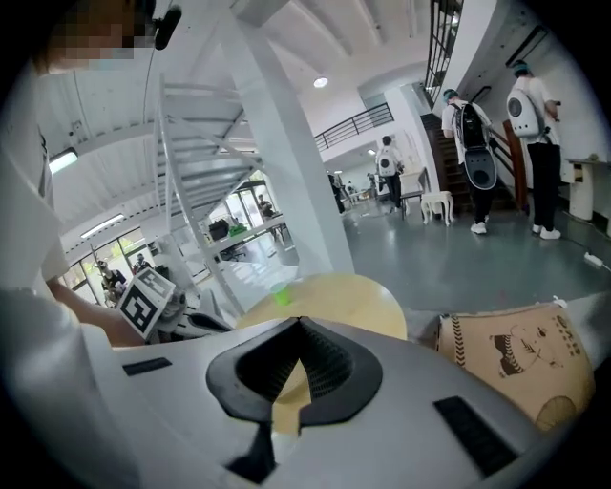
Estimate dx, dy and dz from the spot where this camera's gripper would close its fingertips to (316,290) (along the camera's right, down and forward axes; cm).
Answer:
(5.6, 16.5, 49.2)

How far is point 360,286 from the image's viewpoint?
52.3 centimetres

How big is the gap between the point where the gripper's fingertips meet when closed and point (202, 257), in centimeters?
58.3

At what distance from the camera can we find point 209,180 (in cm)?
81.5

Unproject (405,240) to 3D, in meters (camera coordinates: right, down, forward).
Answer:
(1.441, -0.001, 1.830)

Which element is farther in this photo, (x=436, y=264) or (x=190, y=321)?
(x=436, y=264)

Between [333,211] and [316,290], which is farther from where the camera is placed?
[333,211]

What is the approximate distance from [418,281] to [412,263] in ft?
1.03

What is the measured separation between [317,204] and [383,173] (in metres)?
3.13

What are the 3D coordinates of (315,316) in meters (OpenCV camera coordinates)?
(0.036, 0.262, 0.461)

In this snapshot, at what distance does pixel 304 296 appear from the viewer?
59.2cm

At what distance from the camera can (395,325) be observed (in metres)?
0.31

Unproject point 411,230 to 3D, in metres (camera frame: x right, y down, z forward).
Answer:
(1.714, -0.154, 2.000)

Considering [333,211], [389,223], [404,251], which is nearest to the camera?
[333,211]

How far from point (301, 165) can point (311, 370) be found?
71.6cm

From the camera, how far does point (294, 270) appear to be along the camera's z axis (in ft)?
3.56

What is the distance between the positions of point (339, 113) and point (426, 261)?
17.151ft

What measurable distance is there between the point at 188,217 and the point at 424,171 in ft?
10.69

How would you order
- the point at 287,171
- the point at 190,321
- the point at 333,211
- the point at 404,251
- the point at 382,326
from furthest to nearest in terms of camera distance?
1. the point at 404,251
2. the point at 333,211
3. the point at 287,171
4. the point at 382,326
5. the point at 190,321

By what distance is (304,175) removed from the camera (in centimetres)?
65.1

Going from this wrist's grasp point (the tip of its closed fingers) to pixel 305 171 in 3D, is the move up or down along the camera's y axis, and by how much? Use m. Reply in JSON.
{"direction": "up", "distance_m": 0.388}

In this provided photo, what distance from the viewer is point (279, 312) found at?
21.29 inches

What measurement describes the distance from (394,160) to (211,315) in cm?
387.8

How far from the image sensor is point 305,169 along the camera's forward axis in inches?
26.10

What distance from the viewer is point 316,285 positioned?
63.8 cm

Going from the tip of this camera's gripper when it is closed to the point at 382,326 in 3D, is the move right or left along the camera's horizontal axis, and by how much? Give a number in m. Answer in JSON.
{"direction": "right", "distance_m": 0.215}

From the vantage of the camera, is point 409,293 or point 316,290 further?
point 409,293
